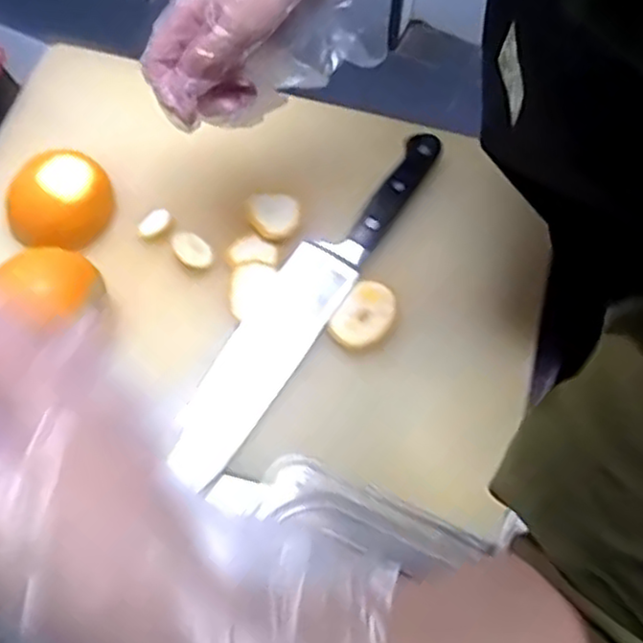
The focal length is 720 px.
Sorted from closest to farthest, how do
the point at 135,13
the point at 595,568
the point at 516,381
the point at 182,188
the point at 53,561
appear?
the point at 53,561 → the point at 595,568 → the point at 516,381 → the point at 182,188 → the point at 135,13

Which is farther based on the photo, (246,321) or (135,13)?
(135,13)

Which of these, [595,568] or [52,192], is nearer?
[595,568]

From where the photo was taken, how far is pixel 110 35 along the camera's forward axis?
1.630 metres

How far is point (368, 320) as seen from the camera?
522 mm

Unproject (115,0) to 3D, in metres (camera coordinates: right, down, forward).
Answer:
(-0.481, -0.749, 1.647)

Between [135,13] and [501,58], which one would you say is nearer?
[501,58]

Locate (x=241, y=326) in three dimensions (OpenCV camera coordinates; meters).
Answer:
(-0.059, 0.003, 0.524)

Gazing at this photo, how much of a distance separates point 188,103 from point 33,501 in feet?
0.973

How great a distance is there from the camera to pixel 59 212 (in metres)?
0.523

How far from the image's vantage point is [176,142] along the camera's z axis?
0.592m

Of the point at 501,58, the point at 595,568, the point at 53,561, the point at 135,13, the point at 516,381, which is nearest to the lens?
the point at 53,561

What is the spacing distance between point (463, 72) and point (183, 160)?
0.241 metres

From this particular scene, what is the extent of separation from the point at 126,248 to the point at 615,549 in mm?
415

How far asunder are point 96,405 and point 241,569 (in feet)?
0.189

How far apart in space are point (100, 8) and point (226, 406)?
1.464 metres

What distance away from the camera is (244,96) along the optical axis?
43.9 centimetres

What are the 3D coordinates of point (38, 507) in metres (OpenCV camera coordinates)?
(-0.070, 0.046, 0.177)

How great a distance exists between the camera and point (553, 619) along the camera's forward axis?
274 millimetres

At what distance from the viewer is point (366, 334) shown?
518mm

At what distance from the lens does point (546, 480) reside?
31.6 centimetres

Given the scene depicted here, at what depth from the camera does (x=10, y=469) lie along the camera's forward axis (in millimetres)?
180

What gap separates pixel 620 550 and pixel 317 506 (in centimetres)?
18.5
